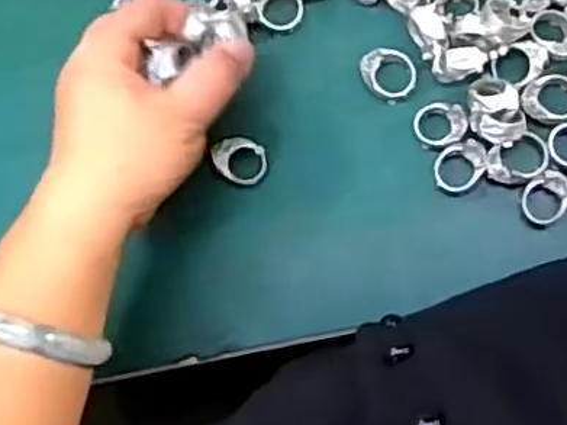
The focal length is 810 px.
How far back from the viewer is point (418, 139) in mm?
410

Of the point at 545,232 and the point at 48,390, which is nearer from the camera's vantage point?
the point at 48,390

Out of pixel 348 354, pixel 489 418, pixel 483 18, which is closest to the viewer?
pixel 489 418

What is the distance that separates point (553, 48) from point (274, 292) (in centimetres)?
19.1

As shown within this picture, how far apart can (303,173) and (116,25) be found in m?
0.116

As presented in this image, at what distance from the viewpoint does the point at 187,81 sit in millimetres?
367

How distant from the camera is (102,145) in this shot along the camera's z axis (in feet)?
1.193

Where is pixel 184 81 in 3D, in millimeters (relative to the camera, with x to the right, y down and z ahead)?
(-42, -58, 367)

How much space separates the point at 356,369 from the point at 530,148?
0.581 ft

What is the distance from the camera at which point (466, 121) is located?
40.3 centimetres

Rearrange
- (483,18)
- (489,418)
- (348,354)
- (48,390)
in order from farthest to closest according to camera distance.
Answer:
(483,18) → (48,390) → (348,354) → (489,418)

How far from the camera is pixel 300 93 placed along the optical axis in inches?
17.02

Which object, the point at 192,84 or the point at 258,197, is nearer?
the point at 192,84

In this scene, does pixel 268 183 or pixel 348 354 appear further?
pixel 268 183

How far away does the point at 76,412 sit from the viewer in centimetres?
37.3

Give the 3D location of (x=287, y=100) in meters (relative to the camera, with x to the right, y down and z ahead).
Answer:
(0.003, -0.059, 0.432)

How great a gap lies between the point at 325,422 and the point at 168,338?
0.171m

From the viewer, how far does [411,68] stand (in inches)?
16.33

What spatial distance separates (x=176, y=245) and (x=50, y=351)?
0.100 metres

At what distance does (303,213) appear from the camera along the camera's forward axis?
423 mm

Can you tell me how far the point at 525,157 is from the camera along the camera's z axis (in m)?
0.407

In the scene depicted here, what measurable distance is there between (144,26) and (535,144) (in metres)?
0.200

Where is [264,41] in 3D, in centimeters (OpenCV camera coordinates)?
(-1.0, -9.3, 44.0)
